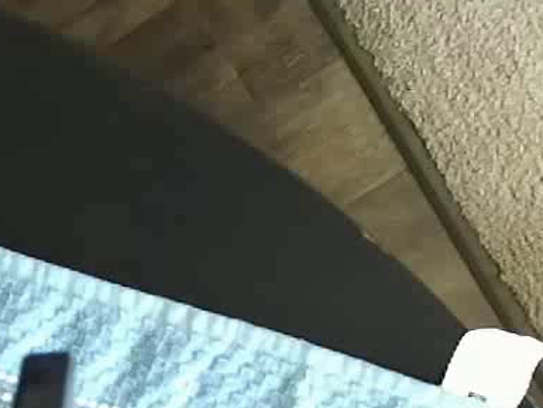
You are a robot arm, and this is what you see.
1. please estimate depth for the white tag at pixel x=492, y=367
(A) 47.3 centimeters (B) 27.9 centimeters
(A) 47.3 centimeters
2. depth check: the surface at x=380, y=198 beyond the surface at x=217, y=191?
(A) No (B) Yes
(B) Yes
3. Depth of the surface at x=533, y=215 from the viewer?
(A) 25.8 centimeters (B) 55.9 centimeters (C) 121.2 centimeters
(C) 121.2 centimeters
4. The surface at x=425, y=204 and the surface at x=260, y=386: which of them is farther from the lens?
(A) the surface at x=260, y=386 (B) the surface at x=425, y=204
(B) the surface at x=425, y=204
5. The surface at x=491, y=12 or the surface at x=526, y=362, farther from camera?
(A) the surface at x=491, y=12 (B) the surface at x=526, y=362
(A) the surface at x=491, y=12
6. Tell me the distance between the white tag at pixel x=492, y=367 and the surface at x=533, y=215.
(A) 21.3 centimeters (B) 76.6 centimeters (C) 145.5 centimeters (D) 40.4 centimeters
(B) 76.6 centimeters
